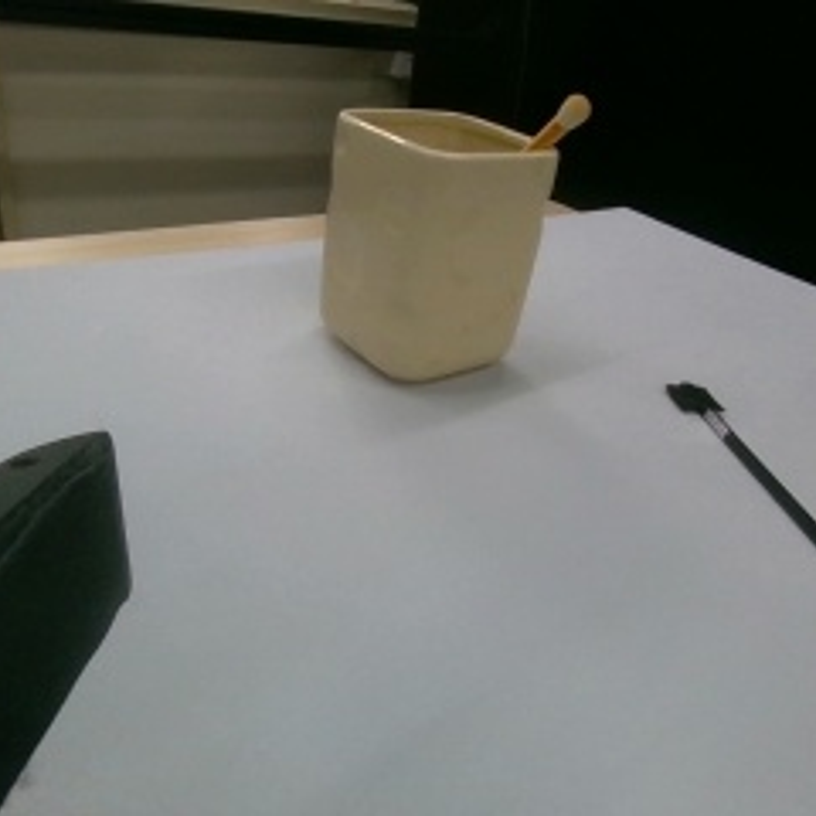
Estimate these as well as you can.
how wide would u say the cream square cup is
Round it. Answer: 10 centimeters.
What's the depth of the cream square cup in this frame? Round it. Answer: 30 centimeters.
